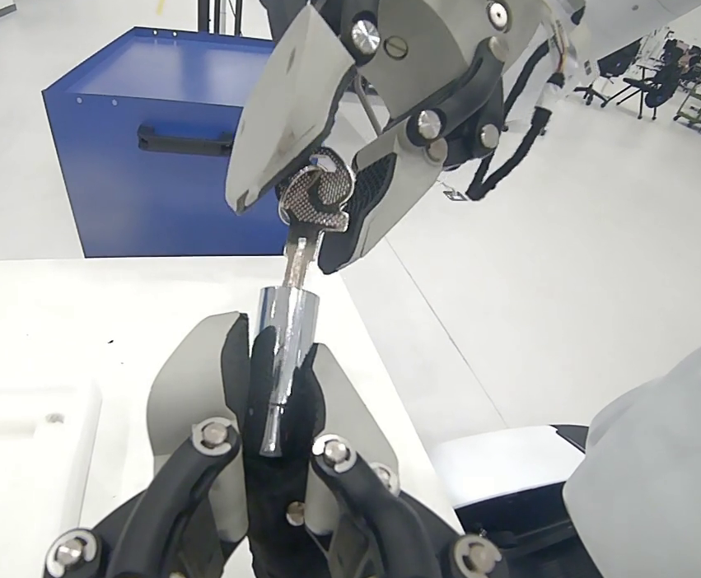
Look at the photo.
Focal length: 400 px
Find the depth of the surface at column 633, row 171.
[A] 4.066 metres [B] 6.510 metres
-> [A]
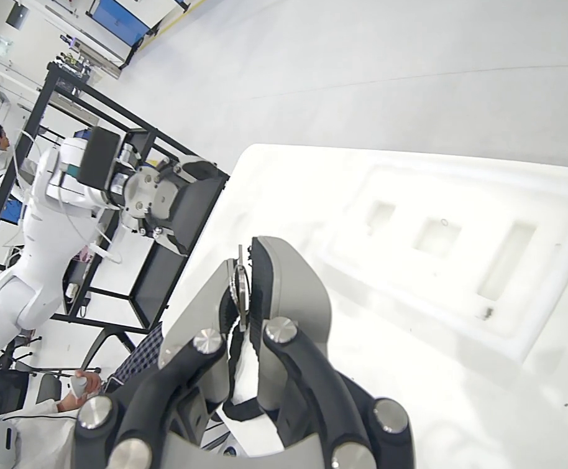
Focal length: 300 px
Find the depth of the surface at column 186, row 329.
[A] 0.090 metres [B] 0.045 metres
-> [A]
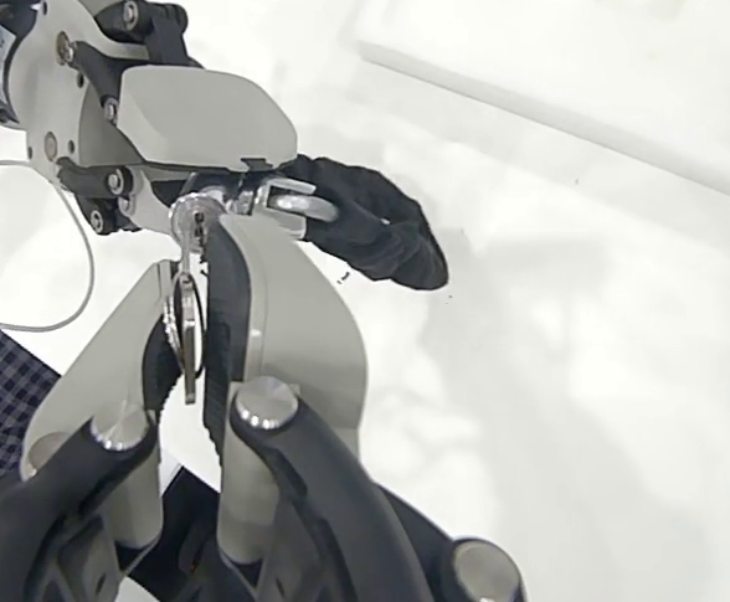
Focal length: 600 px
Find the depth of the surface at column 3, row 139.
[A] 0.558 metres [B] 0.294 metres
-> [A]
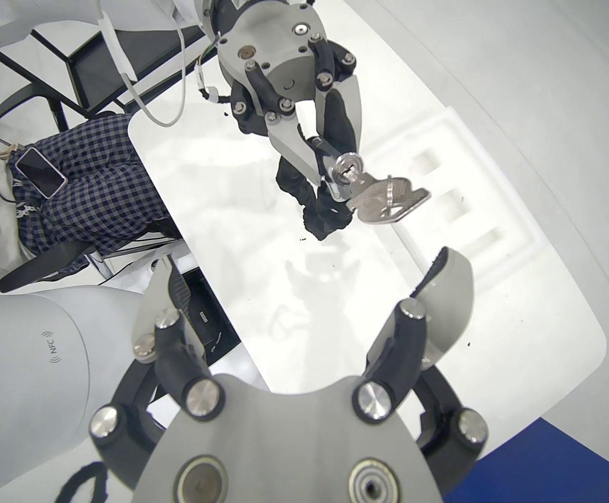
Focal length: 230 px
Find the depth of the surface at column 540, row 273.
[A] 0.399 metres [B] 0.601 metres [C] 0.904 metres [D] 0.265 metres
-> [A]
